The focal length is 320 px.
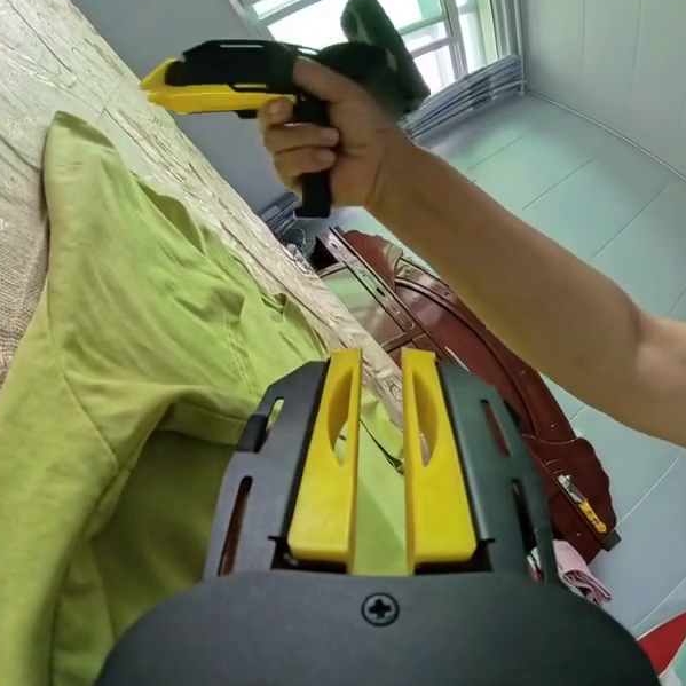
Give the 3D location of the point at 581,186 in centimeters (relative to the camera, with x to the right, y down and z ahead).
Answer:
(214.2, -149.4, 223.5)

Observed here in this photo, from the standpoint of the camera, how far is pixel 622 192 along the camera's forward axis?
2.044 metres

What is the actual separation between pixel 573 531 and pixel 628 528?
1.901 feet

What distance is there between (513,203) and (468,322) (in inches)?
51.10

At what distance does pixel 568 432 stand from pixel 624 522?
736mm

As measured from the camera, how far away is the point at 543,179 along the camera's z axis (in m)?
2.412

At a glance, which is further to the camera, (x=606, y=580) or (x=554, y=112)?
(x=554, y=112)

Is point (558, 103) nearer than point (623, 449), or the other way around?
point (623, 449)

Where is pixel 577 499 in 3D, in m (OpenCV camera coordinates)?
(1.256, 0.853, 1.308)

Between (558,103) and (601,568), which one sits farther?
(558,103)

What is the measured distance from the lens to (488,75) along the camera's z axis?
268.5cm

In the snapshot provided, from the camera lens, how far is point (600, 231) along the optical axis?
6.599ft

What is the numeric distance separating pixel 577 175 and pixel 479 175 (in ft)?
3.225

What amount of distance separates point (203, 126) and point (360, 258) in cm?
167.8

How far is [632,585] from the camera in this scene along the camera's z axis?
1.080m

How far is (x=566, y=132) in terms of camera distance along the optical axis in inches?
100.34

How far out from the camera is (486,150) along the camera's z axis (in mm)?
2801

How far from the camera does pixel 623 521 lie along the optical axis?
1288mm

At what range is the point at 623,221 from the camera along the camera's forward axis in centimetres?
195.2

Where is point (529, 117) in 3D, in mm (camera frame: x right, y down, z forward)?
(2088, -2698, 2812)

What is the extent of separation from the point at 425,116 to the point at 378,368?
280.5cm
